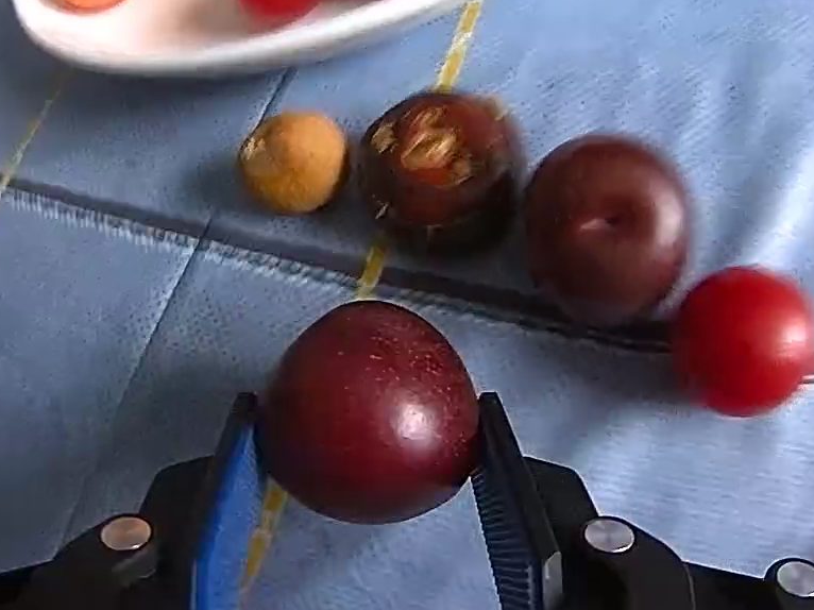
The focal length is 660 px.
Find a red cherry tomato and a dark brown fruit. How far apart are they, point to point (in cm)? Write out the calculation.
Red cherry tomato: at (747, 335), depth: about 10.9 cm
Dark brown fruit: at (369, 411), depth: about 10.0 cm
Difference across the image: about 7.2 cm
Depth difference = 10.9 - 10.0 = 0.9 cm
Distance = sqrt(difference across the image^2 + depth difference^2) = sqrt(7.2^2 + 0.9^2) = 7.3 cm
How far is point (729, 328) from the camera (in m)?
0.111
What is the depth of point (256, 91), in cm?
20.3
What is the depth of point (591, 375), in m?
0.140
